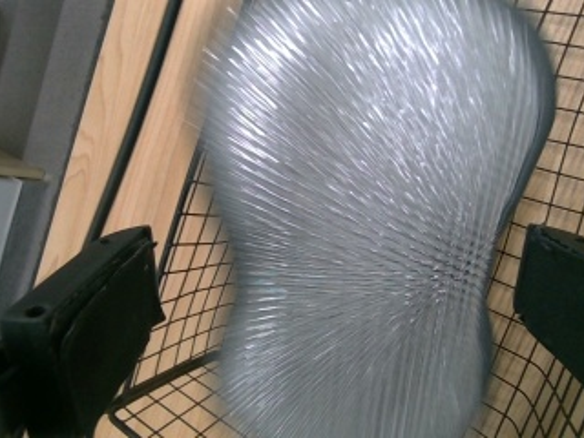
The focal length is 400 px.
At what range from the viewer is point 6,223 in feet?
3.540

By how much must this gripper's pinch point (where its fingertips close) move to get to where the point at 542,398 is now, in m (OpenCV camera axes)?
(0.099, 0.070, 0.056)

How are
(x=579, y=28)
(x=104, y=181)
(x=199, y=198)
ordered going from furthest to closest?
(x=104, y=181) > (x=199, y=198) > (x=579, y=28)

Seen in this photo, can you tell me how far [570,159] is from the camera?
16.7cm

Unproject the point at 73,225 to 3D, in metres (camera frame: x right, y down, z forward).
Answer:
(-0.168, 0.005, 0.304)

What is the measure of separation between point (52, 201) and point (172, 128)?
1.060 m

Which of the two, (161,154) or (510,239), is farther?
(161,154)

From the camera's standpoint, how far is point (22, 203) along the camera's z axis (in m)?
1.096

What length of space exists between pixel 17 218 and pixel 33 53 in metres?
0.483

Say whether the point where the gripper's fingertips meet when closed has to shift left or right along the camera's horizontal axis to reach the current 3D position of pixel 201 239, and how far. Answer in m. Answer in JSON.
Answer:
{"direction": "left", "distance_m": 0.066}

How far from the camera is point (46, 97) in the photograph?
1124 mm

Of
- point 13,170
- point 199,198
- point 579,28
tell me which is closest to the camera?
point 579,28

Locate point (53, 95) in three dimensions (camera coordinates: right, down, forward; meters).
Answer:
(-0.673, -0.348, 1.112)

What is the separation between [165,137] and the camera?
0.265 m

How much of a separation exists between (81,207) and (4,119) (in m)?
1.187

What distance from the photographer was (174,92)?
10.34 inches

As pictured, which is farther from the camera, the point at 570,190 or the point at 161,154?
the point at 161,154

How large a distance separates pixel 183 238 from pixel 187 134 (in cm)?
6.8

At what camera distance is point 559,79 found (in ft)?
0.556

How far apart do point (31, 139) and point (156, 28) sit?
1.101m

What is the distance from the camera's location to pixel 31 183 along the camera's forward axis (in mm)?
1101

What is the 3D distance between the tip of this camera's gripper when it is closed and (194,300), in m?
0.161

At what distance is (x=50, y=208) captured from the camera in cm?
114.0

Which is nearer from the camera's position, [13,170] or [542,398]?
[542,398]

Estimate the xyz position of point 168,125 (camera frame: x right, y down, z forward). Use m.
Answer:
(-0.082, -0.063, 0.264)

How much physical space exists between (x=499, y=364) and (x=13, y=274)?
1.317 metres

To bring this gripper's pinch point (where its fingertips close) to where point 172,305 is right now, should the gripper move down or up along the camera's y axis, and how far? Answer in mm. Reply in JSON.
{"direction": "down", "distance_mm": 49}
